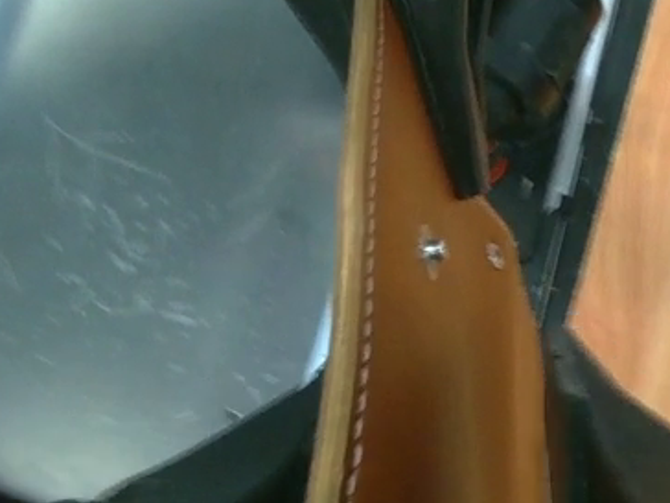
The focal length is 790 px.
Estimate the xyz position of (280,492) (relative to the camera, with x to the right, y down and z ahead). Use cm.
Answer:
(-0.5, 2.4, 8.1)

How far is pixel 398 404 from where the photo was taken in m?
0.099

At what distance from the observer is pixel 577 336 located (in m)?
0.458

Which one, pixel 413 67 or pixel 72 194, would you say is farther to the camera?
pixel 72 194

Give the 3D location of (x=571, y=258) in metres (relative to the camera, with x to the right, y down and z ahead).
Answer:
(0.146, 0.005, 0.473)

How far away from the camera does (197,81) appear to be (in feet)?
1.929

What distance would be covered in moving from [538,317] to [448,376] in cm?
37.0

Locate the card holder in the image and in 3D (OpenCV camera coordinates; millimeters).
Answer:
[438, 409], at (15, 22, 111)

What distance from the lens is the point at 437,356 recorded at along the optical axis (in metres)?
0.114

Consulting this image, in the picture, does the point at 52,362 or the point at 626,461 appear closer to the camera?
the point at 626,461

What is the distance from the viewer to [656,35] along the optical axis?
1.579ft

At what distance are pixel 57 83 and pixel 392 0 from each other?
545 millimetres

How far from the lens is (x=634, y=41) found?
49.4cm

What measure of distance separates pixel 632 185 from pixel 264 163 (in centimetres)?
24.6

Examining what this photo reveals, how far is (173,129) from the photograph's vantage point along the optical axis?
0.585 m

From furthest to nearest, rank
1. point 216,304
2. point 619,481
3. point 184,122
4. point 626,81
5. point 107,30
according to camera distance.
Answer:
point 107,30 > point 184,122 > point 216,304 > point 626,81 > point 619,481

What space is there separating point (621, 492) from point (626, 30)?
1.611 feet

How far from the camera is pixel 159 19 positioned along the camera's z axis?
0.612 meters
